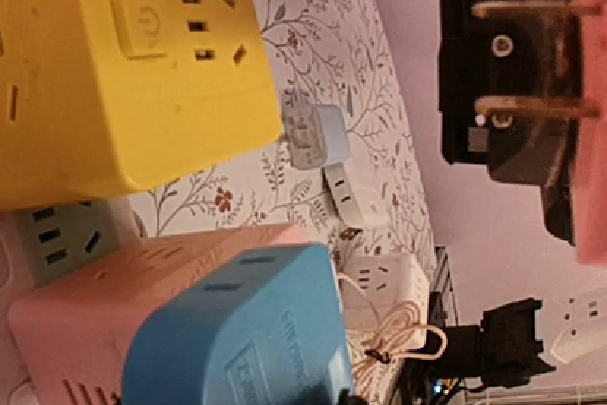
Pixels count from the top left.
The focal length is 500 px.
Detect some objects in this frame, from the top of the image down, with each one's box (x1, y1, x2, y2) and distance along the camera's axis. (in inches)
white power adapter: [284, 104, 351, 170], 12.3 in
white power adapter: [323, 161, 389, 230], 13.6 in
white extension socket: [341, 254, 430, 351], 12.9 in

